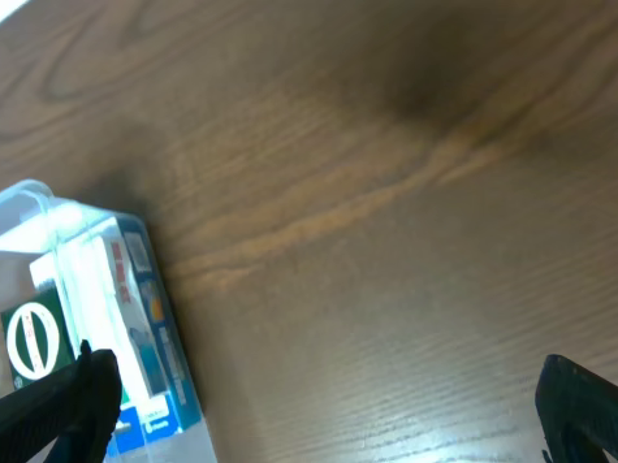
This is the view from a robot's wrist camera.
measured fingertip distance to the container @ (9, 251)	348 mm
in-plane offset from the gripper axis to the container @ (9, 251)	left by 255 mm, down by 81 mm
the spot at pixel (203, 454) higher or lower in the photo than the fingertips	lower
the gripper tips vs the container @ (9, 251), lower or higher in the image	lower
